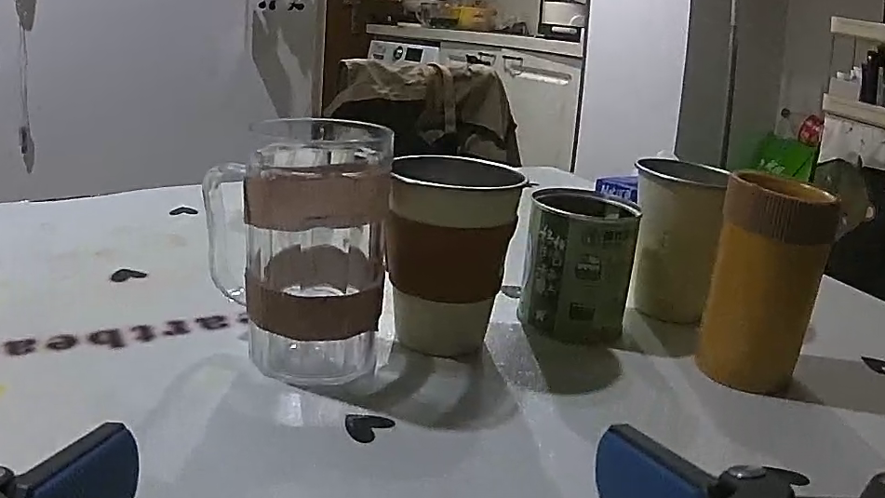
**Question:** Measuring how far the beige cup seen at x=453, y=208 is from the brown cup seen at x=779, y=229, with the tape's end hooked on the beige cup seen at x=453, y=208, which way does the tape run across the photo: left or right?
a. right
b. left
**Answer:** a. right

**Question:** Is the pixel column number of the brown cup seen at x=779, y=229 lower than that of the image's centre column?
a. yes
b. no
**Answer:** b. no

